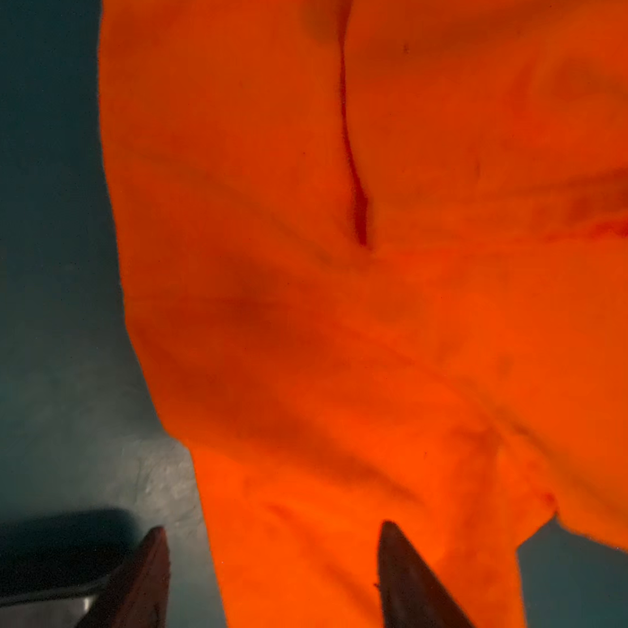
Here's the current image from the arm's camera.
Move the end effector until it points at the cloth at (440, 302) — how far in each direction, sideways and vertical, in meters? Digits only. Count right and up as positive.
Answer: [0.068, 0.016]
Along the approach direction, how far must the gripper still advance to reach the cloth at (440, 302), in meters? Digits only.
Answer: 0.074
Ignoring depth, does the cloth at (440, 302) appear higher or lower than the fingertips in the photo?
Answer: higher
